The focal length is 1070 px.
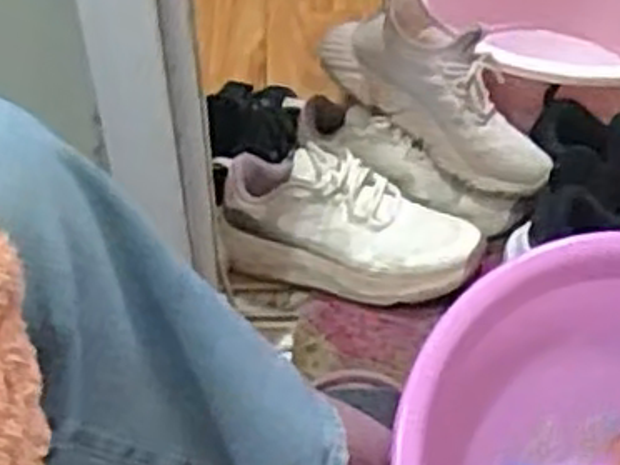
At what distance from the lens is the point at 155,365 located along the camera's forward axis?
0.56 metres

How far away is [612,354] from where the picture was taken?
2.691ft

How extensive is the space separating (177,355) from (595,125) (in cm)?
56.9

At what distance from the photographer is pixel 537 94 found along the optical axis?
1015mm

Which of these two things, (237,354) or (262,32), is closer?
(237,354)

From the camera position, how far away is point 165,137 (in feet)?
2.54

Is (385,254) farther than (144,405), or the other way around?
(385,254)

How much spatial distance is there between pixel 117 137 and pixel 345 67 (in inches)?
12.60

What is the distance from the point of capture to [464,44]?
37.19 inches

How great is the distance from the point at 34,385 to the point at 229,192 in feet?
2.02

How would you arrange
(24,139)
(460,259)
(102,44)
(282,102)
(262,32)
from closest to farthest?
1. (24,139)
2. (102,44)
3. (460,259)
4. (282,102)
5. (262,32)

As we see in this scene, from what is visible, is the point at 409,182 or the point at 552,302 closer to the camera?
the point at 552,302

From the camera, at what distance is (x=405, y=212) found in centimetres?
96.8

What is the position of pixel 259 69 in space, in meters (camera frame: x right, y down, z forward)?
(-0.062, -0.198, 1.303)

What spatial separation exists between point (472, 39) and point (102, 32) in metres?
0.38

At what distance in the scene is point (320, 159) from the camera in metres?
0.97

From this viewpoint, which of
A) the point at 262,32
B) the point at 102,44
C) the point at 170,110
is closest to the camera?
the point at 102,44

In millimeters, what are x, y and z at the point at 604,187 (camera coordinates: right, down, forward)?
(263, -40, 952)

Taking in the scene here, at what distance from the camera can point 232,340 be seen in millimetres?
605

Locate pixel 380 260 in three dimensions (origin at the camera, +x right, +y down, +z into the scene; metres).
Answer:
(0.063, 0.025, 0.950)

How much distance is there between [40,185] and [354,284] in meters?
0.52

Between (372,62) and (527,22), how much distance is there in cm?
37.8

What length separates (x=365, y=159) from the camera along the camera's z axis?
101.5cm
